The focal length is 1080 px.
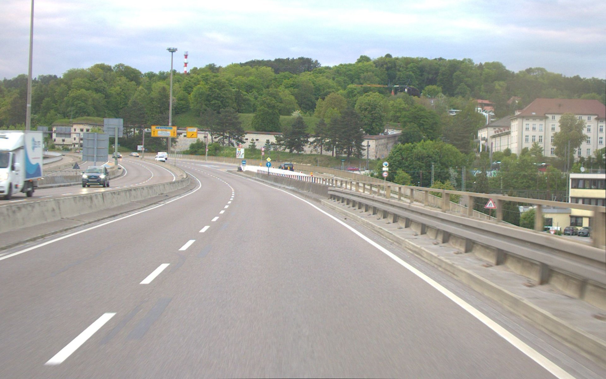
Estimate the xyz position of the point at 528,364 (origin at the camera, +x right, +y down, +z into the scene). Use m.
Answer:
(1.82, 1.42, 8.66)

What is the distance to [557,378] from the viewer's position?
8034mm

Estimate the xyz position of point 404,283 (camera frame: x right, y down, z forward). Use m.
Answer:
(1.42, 1.33, 14.82)

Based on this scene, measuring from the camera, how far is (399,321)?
1104cm

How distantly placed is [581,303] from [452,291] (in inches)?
106

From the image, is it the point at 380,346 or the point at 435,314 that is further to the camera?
the point at 435,314

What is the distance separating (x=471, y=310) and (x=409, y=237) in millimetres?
10369

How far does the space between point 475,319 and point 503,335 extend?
121 centimetres

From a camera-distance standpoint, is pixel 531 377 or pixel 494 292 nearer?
pixel 531 377

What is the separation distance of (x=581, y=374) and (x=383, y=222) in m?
20.3

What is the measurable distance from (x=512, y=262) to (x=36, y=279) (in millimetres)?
6608

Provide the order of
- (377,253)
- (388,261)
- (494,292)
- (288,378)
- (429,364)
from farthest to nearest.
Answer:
1. (377,253)
2. (388,261)
3. (494,292)
4. (429,364)
5. (288,378)

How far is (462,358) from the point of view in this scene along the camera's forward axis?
350 inches

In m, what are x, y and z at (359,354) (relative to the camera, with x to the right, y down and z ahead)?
(0.49, 1.41, 9.09)

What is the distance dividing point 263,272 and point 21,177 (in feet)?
107

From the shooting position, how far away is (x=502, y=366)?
856 cm

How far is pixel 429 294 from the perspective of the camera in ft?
44.3

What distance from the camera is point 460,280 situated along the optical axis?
15290 mm

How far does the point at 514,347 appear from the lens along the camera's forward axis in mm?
9460

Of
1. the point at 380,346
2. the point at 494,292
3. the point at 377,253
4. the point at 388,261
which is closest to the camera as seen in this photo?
the point at 380,346

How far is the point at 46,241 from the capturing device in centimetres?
2278

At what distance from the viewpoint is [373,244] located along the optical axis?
74.3ft

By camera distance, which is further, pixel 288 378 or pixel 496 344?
pixel 496 344
